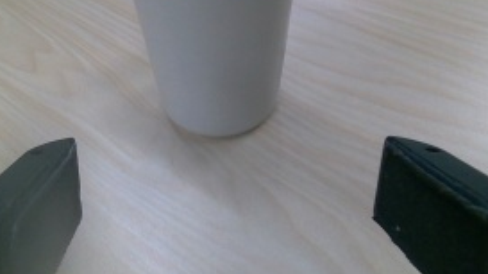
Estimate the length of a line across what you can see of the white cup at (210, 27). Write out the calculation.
True size ≈ 6.5 cm
Edges: (142, 27), (286, 27)
Apparent size = 286 − 142 = 144 px
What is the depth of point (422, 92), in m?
0.227
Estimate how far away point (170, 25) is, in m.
0.160
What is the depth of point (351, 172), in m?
0.197
